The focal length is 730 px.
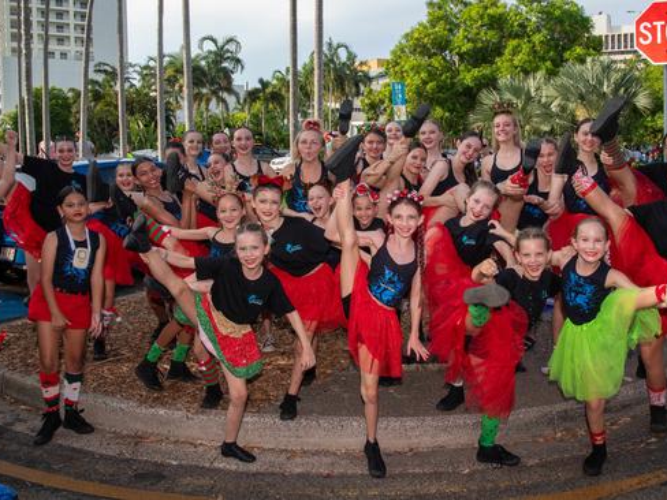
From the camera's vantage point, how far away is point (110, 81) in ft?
236

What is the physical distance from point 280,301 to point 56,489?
1731 millimetres

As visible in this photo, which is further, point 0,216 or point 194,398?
point 0,216

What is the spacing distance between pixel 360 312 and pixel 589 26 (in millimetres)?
41278

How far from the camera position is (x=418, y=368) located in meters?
6.34

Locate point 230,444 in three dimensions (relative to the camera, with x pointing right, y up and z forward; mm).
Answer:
(-663, -1252, 4711)

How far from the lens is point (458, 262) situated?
17.6ft

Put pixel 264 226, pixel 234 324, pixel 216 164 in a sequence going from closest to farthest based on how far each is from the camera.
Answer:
pixel 234 324
pixel 264 226
pixel 216 164

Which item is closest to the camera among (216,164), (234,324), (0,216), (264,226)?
(234,324)

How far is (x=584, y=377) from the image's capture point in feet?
14.5

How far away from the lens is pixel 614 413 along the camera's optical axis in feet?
17.7

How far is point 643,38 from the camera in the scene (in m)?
9.83

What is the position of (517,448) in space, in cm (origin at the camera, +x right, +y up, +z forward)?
(122, -132, 486)

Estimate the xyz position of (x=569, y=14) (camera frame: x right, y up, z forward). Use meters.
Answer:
(12.93, 12.93, 39.98)

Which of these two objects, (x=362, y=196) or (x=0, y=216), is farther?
(x=0, y=216)

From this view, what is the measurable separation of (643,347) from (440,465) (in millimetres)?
1640

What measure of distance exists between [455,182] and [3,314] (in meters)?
5.91

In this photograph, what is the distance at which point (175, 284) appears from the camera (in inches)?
184

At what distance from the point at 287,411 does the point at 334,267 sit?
1.42m

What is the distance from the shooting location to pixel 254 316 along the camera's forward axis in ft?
15.4

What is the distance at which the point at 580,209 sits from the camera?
6375 mm

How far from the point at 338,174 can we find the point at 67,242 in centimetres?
202

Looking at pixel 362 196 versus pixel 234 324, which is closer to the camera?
pixel 234 324
